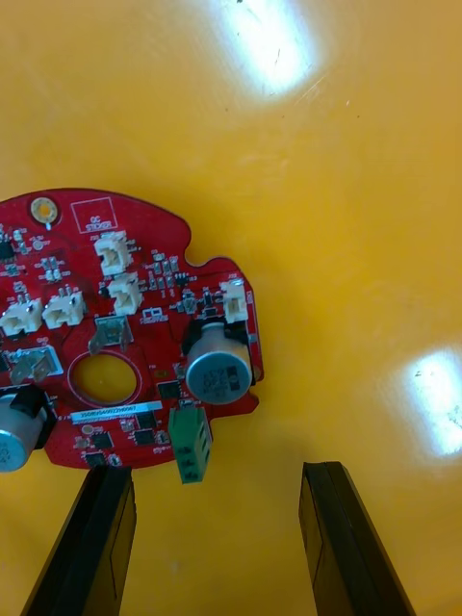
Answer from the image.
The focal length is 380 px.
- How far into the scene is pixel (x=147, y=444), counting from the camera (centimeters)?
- 12.0 cm.
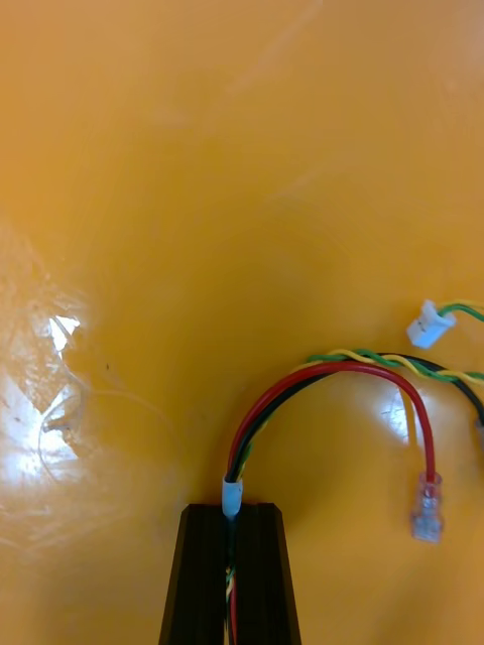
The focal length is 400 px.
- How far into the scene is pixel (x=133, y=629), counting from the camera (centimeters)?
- 11.7 cm.
